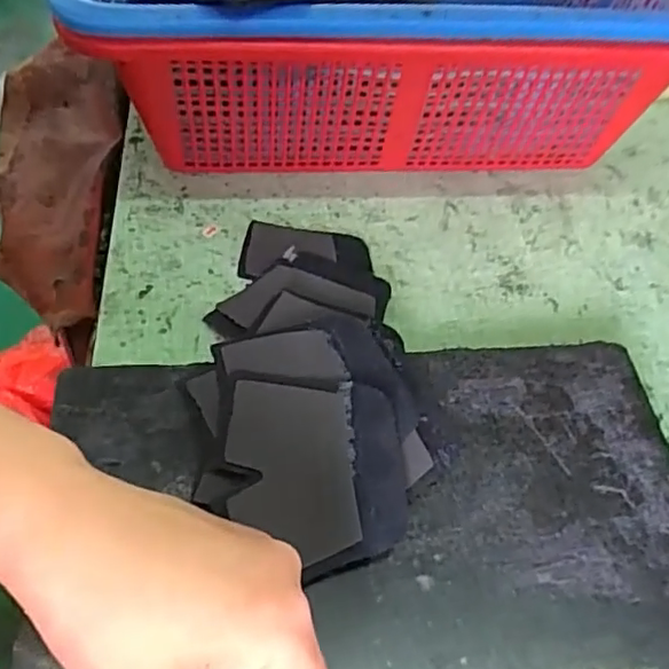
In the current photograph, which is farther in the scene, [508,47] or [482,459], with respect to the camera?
[508,47]

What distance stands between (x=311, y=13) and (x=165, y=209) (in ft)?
0.531

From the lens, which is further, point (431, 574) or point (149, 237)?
point (149, 237)

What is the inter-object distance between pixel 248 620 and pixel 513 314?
26.5cm

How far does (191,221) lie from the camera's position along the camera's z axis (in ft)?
1.412

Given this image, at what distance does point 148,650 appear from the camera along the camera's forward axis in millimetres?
195

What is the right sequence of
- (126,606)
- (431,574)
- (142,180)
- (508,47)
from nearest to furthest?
(126,606) → (431,574) → (508,47) → (142,180)

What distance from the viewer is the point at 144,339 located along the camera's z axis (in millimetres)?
372

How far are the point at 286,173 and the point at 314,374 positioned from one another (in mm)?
195

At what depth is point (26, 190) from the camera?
450 millimetres

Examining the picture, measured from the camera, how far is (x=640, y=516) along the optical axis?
1.002ft

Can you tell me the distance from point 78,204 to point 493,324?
0.918 feet

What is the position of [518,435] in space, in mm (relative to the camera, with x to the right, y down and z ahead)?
(91, 50, 326)

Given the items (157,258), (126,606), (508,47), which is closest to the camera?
(126,606)

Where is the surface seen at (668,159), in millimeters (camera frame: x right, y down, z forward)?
(262, -137, 518)

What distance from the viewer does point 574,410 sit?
1.107 ft

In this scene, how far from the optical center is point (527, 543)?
293mm

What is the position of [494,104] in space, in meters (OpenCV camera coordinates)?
(0.101, -0.146, 0.420)

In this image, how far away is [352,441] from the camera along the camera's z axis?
293mm

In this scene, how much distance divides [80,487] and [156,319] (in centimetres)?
17.9

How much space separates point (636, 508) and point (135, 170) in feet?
1.210

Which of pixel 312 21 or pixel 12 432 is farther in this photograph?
pixel 312 21

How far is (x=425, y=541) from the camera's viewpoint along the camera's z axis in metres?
0.289
